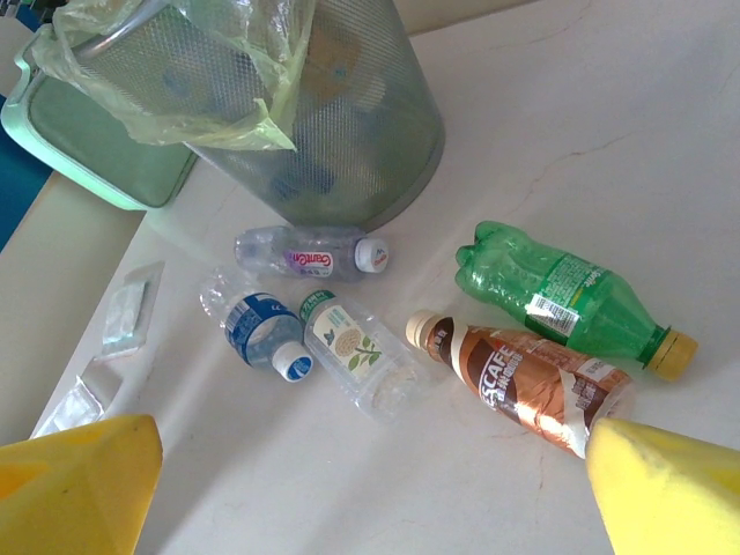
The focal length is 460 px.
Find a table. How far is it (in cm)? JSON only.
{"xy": [370, 486], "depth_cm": 35.6}
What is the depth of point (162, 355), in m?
0.56
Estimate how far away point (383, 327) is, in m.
0.36
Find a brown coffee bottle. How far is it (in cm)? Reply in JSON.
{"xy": [526, 387], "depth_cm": 27.6}
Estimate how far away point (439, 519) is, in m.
0.32
